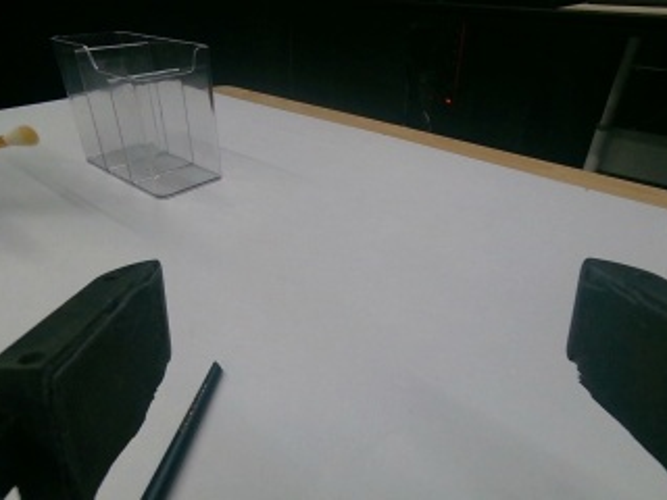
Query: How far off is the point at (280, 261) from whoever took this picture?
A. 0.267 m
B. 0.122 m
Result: A
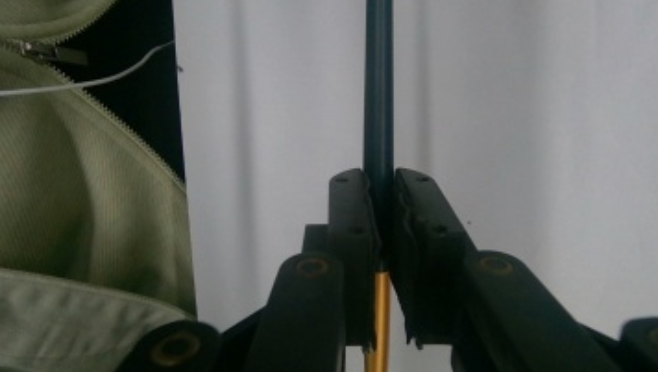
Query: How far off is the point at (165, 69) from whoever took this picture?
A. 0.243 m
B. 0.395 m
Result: A
